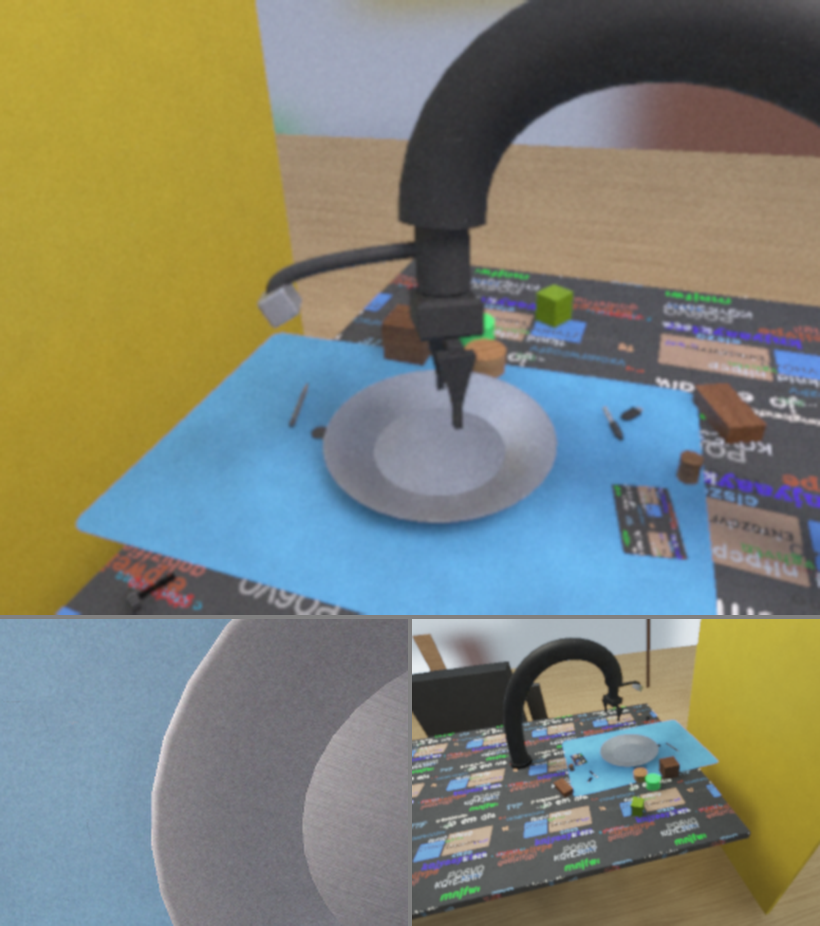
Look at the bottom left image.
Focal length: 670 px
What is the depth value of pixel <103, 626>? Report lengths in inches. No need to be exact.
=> 9 inches
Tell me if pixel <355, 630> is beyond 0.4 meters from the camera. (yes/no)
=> no
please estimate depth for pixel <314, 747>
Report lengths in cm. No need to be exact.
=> 23 centimeters
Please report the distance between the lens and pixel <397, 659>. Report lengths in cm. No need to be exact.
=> 21 centimeters
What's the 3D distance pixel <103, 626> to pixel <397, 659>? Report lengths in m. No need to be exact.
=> 0.10 meters
